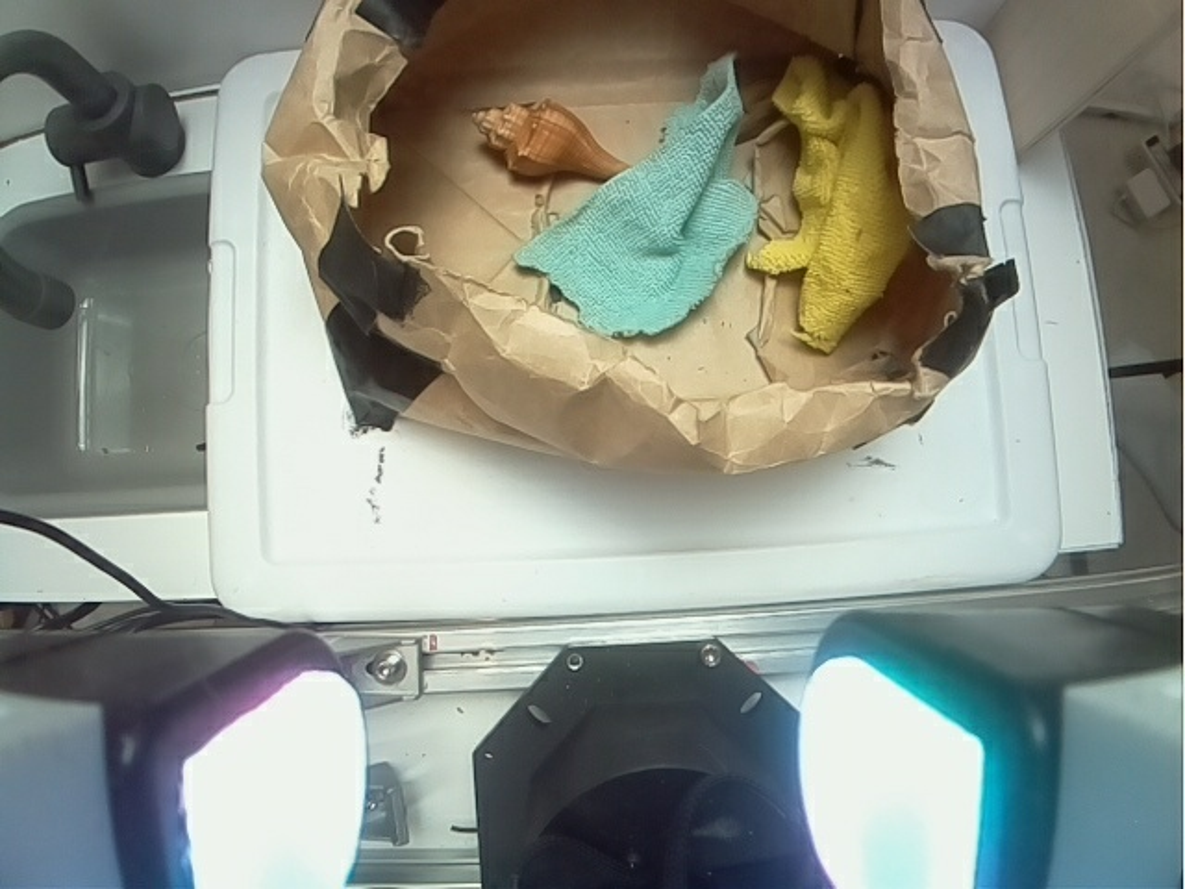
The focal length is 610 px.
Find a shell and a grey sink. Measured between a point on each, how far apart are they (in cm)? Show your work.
Shell: pixel (545, 143), depth ≈ 27.8 cm
Grey sink: pixel (104, 352), depth ≈ 33.3 cm
Gap across the image ≈ 26.8 cm
Depth gap = 33.3 - 27.8 = 5.5 cm
Total distance = sqrt(gap across the image^2 + depth gap^2) = sqrt(26.8^2 + 5.5^2) = 27.4 cm
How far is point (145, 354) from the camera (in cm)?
33.3
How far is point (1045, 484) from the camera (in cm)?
28.6
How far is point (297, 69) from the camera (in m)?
0.204
